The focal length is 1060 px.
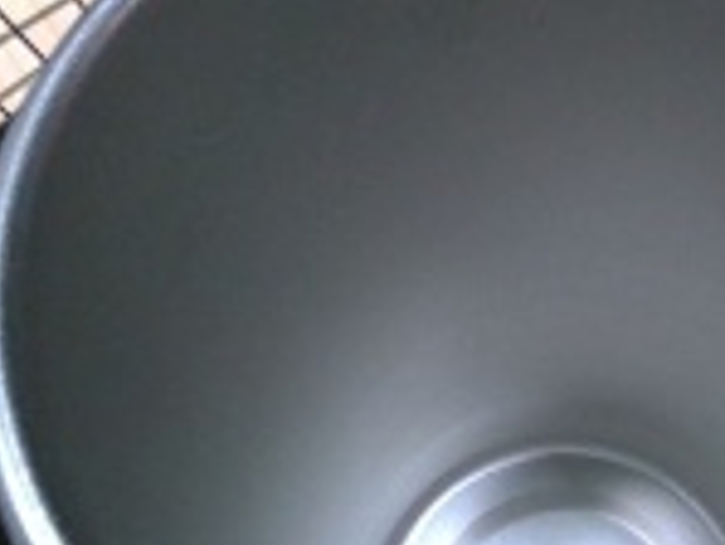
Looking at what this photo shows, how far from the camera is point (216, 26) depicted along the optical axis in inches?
3.22

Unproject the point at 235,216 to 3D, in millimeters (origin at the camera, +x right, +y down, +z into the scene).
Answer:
(-10, -5, 91)

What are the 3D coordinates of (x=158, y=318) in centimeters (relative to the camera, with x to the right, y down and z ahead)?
(-1.5, 0.3, 8.4)

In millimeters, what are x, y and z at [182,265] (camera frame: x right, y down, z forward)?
(-14, -1, 87)

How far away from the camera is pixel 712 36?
0.091 metres

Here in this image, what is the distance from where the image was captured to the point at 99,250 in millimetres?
77

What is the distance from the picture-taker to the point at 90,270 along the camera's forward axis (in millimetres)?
76

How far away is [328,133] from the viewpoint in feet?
0.312

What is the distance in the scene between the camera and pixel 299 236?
0.321 feet

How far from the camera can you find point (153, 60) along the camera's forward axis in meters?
0.078

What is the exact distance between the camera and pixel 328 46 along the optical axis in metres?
0.090

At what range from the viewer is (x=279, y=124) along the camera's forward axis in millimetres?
91
